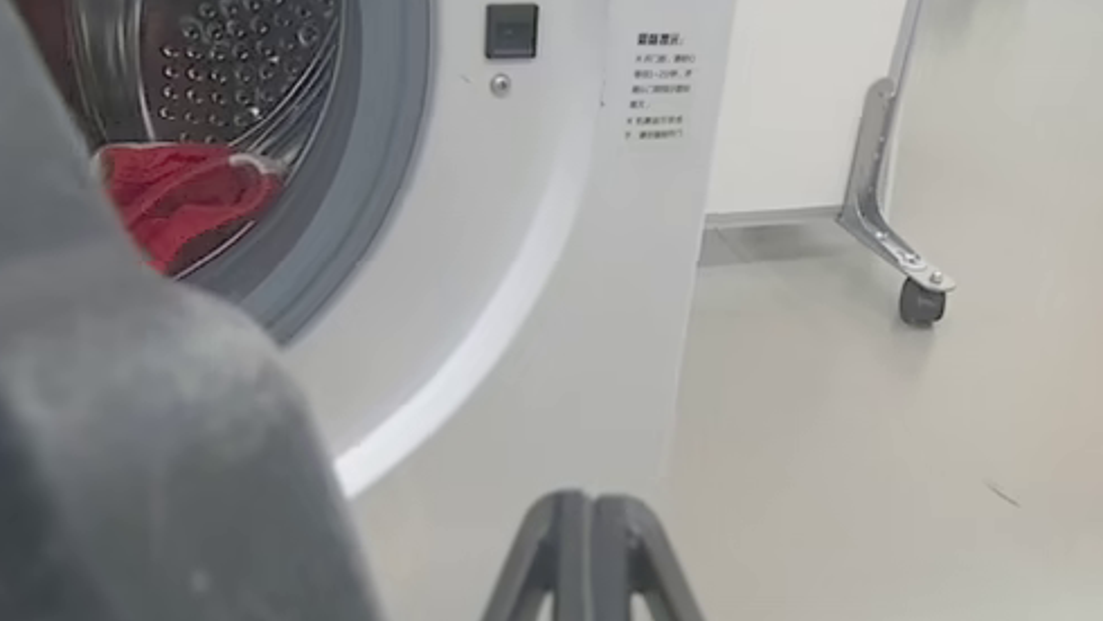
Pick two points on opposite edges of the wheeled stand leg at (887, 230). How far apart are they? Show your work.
True span ≈ 23.8 cm
Opposite edges: (857, 128), (915, 324)
Apparent span = √((915 - 857)² + (324 - 128)²) = 204 px
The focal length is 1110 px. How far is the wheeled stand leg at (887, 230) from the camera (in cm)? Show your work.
Distance = focal length × true span / apparent span = 1110 × 23.8 / 204 = 129.5 cm
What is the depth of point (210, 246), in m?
0.48
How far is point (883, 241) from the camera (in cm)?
123.7
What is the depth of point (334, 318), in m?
0.45
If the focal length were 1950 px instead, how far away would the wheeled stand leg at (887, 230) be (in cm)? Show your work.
Distance = focal length × true span / apparent span = 1950 × 23.8 / 204 = 227.5 cm
